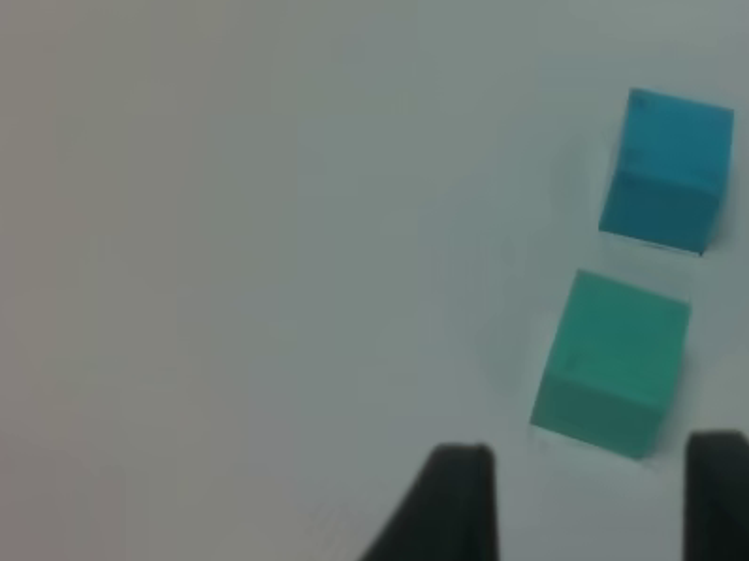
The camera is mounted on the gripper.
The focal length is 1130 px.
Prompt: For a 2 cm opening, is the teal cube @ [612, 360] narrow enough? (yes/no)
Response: No

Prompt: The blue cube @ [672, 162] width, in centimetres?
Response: Looks like 4.0 cm.

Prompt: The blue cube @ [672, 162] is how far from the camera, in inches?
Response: That's 16.0 in.

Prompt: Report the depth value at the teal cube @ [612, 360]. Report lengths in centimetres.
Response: The teal cube @ [612, 360] sits about 35.8 cm away.

